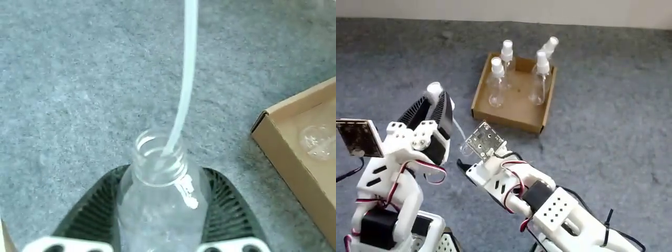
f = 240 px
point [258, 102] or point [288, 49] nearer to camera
point [258, 102]

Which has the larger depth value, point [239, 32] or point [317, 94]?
point [239, 32]

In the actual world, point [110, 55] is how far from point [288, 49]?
225 mm

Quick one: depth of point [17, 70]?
275 mm

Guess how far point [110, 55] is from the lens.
291 mm

